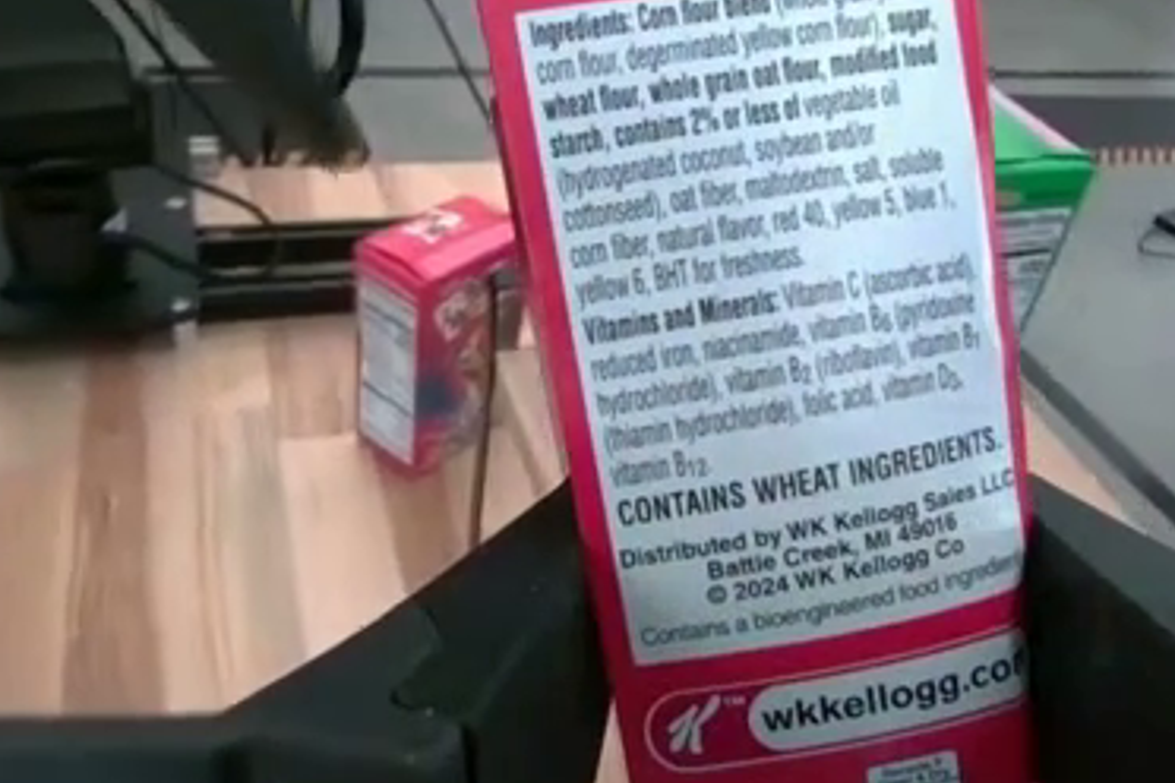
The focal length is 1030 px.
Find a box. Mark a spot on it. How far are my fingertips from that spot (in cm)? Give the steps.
Where the fingertips would meet: at (805, 521), depth ≈ 10.9 cm
Box: at (867, 781), depth ≈ 9.4 cm
Ahead = object depth - fingertip depth = 9.4 - 10.9 = -1.5 cm
Right of the fingertips ≈ 0.4 cm
Down from the fingertips ≈ 2.1 cm
Total distance = √(ahead² + right² + down²) = √((-1.5)² + 0.4² + 2.1²) = 2.6 cm
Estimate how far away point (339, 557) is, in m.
0.467
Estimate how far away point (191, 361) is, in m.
0.549
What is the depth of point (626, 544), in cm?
8.9
